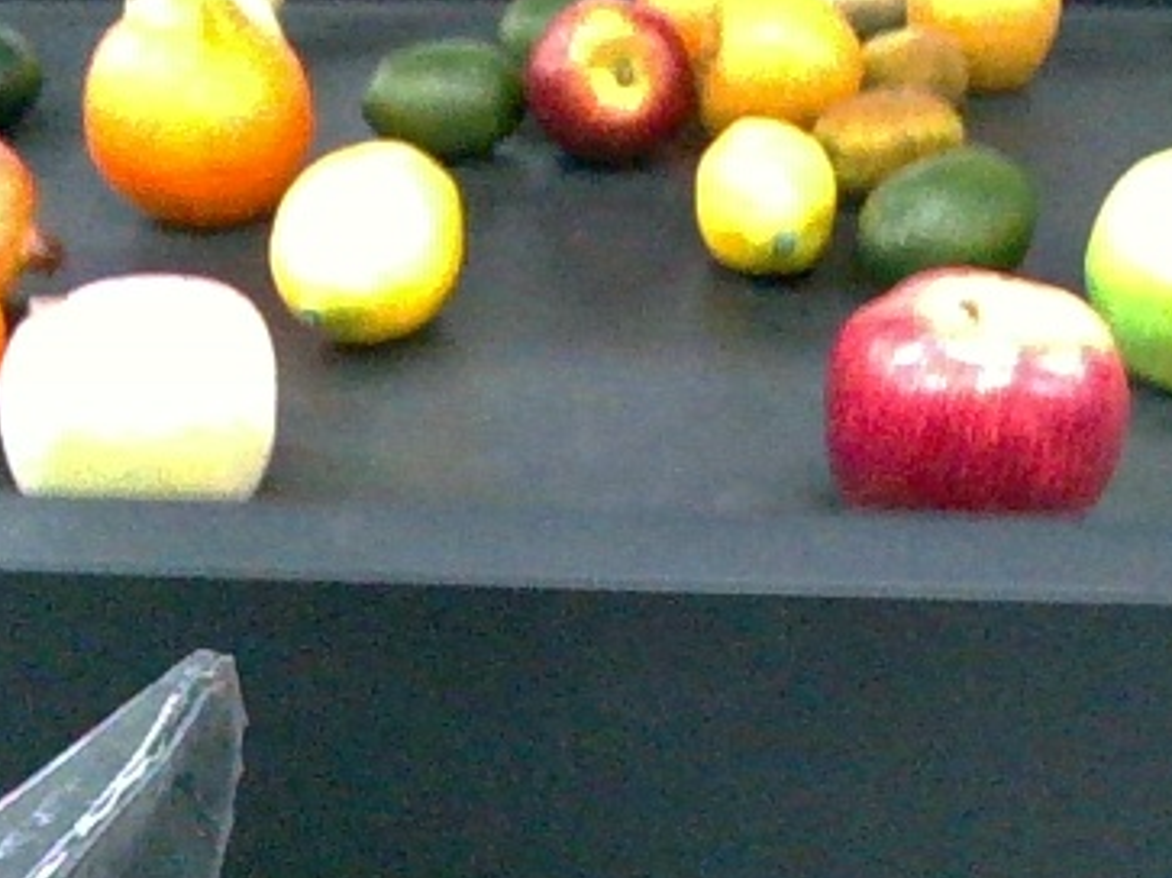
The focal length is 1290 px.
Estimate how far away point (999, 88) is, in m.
0.729
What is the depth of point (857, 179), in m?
0.565
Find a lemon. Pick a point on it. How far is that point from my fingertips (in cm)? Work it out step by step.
Where the fingertips would meet: pixel (751, 704), depth ≈ 10.0 cm
Lemon: pixel (770, 198), depth ≈ 51.2 cm
Ahead = object depth - fingertip depth = 51.2 - 10.0 = 41.2 cm
Right of the fingertips ≈ 4.0 cm
Down from the fingertips ≈ -10.9 cm
Total distance = √(ahead² + right² + down²) = √(41.2² + 4.0² + (-10.9)²) = 42.8 cm
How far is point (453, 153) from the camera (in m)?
0.631
